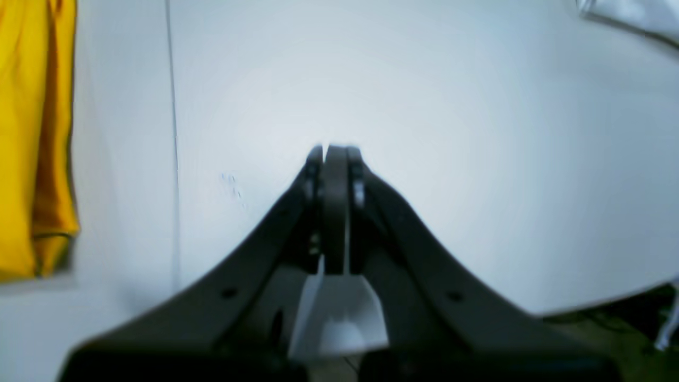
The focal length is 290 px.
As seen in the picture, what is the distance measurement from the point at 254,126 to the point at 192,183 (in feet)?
0.207

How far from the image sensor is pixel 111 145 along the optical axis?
0.212 meters

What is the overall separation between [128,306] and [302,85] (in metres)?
0.205

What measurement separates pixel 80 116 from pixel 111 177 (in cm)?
5.2

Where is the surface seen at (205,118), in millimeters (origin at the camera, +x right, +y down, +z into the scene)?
(-104, -57, 224)

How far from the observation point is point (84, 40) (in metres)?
0.223

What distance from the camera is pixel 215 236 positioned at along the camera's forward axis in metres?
0.209

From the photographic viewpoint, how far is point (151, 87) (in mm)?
223

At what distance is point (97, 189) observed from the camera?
0.677 ft

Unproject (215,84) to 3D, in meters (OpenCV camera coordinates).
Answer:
(-0.099, -0.084, 0.229)

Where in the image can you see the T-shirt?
[32, 133]

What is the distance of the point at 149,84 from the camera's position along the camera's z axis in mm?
223

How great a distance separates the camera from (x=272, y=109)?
23.2cm

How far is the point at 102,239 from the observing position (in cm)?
20.1

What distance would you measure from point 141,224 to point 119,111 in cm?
8.8
